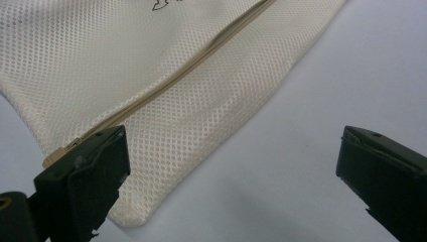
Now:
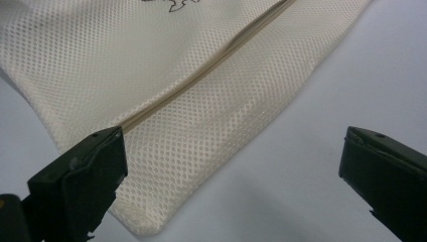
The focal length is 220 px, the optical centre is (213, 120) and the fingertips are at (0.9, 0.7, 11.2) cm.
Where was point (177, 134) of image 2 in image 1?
[161, 129]
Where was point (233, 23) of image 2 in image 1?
[215, 22]
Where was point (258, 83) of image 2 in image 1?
[239, 79]
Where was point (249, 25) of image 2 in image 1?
[230, 24]
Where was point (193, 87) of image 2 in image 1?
[177, 84]
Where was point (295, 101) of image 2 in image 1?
[275, 96]
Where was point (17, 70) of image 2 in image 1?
out of view
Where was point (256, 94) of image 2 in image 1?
[237, 90]
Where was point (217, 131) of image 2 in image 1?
[199, 126]
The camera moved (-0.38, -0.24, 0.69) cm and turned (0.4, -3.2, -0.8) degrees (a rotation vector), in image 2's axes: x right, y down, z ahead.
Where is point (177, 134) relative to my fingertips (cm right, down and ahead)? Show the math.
Match in image 1: (161, 129)
Lens distortion: small
Corrected for the turn = (161, 129) rotated by (-0.4, 3.2, 0.8) degrees = (174, 130)
Parallax in y = 130 - 134 = -4 px, too small to triangulate
Estimated depth ≈ 15.9 cm
Right of the camera = (x - centre x) * depth / focal length = (177 - 213) * 15.9 / 220 = -2.6 cm
Down from the camera = (y - centre y) * depth / focal length = (134 - 120) * 15.9 / 220 = 1.0 cm
Offset = (right, down, depth) - fingertips = (-2.6, 1.0, 15.9) - (0.9, 0.7, 11.2) = (-3.5, 0.3, 4.7) cm
Is that point where the fingertips would close? no
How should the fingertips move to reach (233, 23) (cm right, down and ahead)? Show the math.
Match in image 1: (215, 22)
Lens distortion: small
Corrected for the turn = (215, 22) rotated by (-0.4, 3.2, 0.8) degrees = (229, 24)
Parallax in x = 229 - 233 = -4 px, too small to triangulate
Estimated depth ≈ 22.5 cm
Right of the camera = (x - centre x) * depth / focal length = (233 - 213) * 22.5 / 220 = 2.0 cm
Down from the camera = (y - centre y) * depth / focal length = (23 - 120) * 22.5 / 220 = -9.9 cm
Offset = (right, down, depth) - fingertips = (2.0, -9.9, 22.5) - (0.9, 0.7, 11.2) = (1.1, -10.6, 11.3) cm
Is that point where the fingertips would close? no
